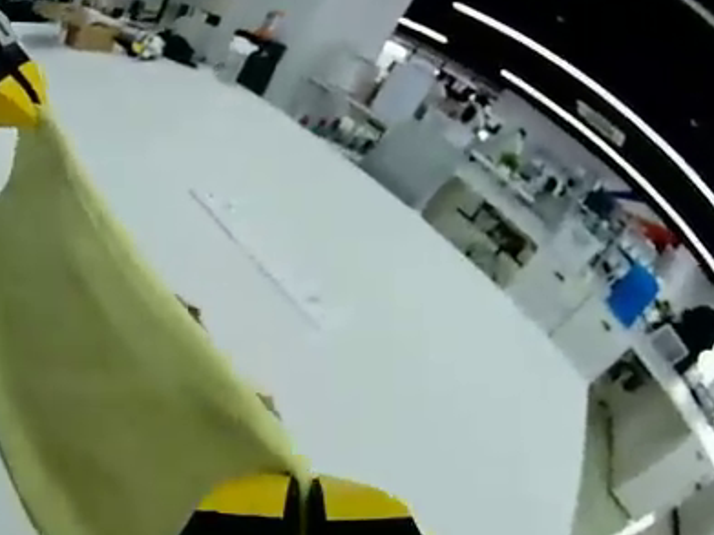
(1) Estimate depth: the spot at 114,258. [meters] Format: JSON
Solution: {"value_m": 0.151}
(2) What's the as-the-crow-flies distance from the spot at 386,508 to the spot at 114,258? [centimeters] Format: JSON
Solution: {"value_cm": 15.1}
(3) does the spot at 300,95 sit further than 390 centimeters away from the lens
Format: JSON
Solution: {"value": false}
